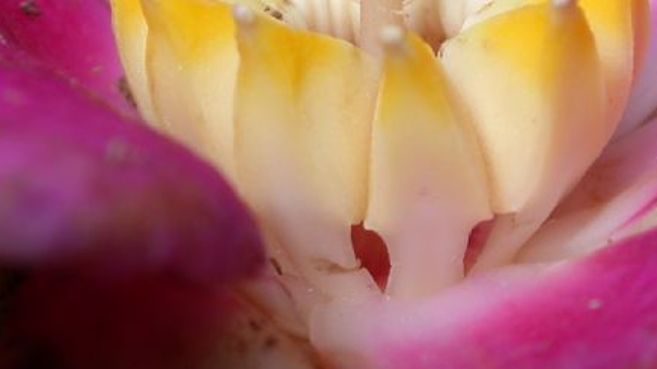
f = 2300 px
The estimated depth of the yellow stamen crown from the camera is 6.7 cm.
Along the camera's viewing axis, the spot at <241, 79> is 6.8 cm out.
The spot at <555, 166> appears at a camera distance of 7.1 cm.
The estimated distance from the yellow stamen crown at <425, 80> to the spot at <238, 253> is 1.2 cm.
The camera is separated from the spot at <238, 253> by 5.8 cm.
